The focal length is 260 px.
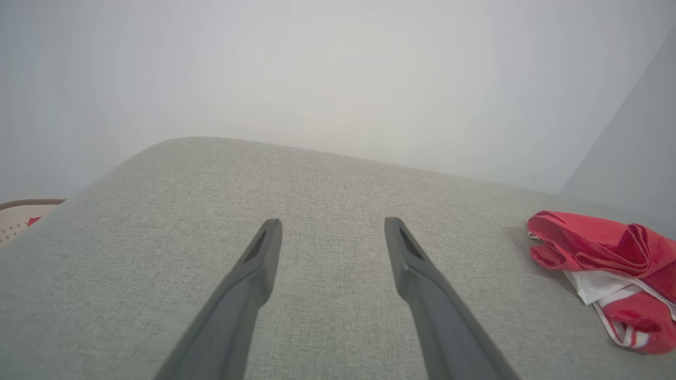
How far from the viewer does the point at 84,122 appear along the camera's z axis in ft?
2.159

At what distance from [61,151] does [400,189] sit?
0.902 meters

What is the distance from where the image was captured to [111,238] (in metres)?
0.237

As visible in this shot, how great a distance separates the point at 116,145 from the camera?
69.2 centimetres

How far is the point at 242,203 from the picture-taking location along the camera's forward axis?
0.299m

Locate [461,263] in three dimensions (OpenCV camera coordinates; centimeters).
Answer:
(12.5, 8.4, 26.4)

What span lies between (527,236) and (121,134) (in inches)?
35.93

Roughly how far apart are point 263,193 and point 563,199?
1.767 ft

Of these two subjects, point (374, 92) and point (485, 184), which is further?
point (374, 92)

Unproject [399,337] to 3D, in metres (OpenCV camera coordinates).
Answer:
(0.046, 0.119, 0.195)

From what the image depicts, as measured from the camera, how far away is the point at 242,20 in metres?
0.538

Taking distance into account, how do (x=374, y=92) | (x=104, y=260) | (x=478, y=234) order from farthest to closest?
1. (x=374, y=92)
2. (x=478, y=234)
3. (x=104, y=260)

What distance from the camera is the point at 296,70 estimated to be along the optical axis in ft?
1.933

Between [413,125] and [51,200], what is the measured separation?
89.1 centimetres

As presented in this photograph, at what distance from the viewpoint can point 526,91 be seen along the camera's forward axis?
60.3 cm

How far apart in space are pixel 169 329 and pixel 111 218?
0.161m

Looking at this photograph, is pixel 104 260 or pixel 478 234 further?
pixel 478 234

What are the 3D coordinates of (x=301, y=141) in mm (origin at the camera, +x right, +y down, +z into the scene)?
(-96, -103, 674)

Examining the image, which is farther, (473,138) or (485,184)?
(473,138)

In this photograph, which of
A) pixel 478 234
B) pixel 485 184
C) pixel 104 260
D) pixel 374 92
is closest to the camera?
pixel 104 260

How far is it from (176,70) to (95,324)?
1.939ft

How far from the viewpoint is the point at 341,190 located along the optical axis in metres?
0.348

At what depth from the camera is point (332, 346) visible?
0.183m
